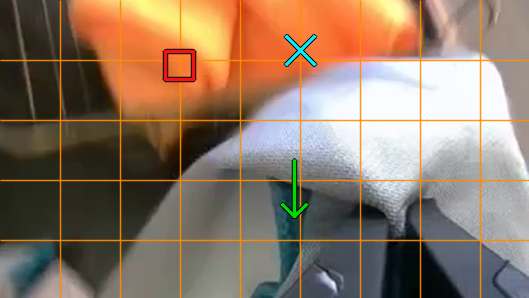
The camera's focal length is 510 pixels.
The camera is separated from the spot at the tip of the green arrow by 10.7 cm.
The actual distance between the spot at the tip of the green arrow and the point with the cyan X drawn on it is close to 15.1 cm.
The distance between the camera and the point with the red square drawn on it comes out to 26.2 cm.
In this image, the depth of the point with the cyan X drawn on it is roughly 24.4 cm.
